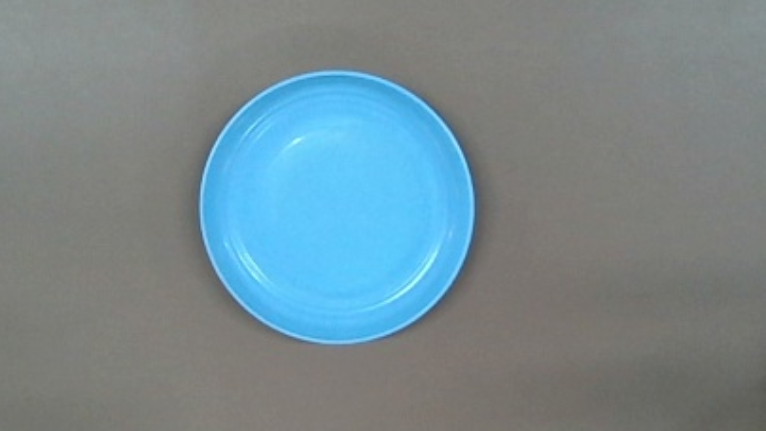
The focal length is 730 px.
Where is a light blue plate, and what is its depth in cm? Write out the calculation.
Position in the image: (339, 201)
Opposite edges: (201, 207), (473, 207)
Size in the image = 473 − 201 = 272 px
Physical size ≈ 20.0 cm
Distance from the camera = focal length × physical size ÷ size in the image = 730 × 20.0 ÷ 272 = 53.7 cm
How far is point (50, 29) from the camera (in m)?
0.53
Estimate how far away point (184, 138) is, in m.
0.55
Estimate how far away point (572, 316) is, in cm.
56.8
